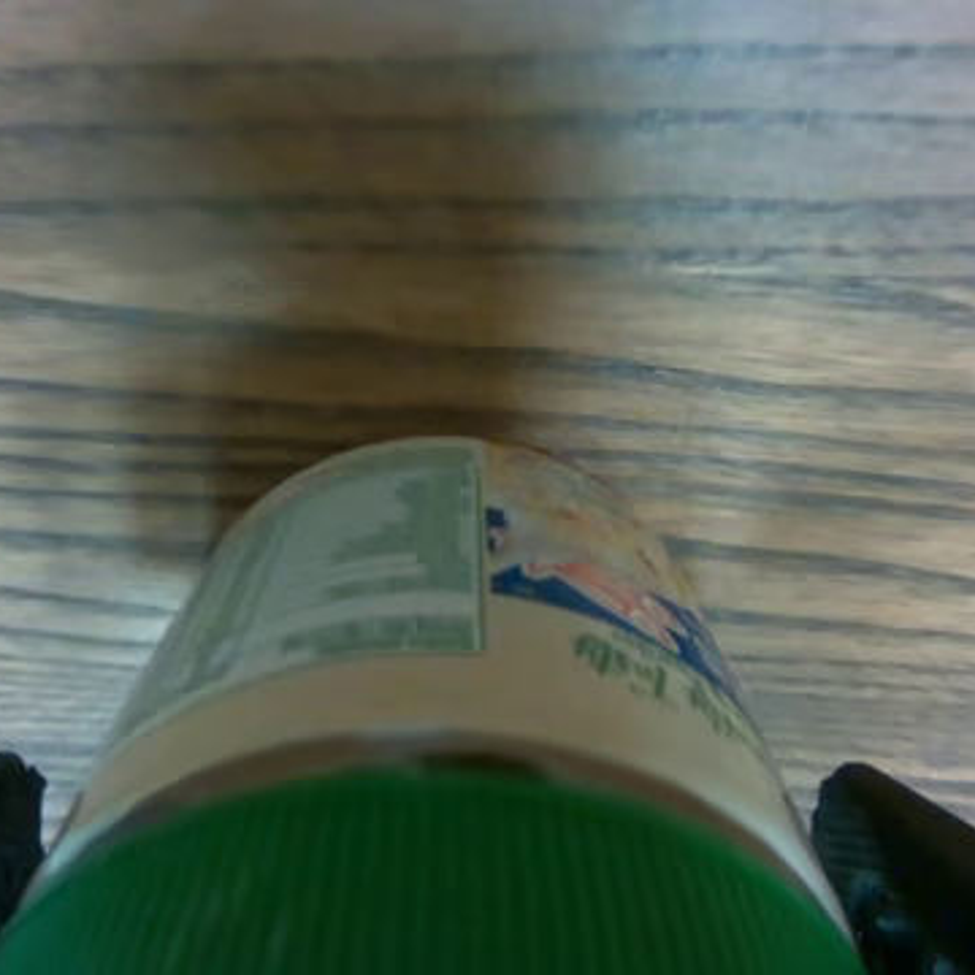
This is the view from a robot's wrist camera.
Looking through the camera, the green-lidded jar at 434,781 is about 5.6cm away.
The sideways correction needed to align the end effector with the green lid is 0.5cm left.
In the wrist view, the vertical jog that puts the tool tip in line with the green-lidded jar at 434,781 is 3.0cm up.
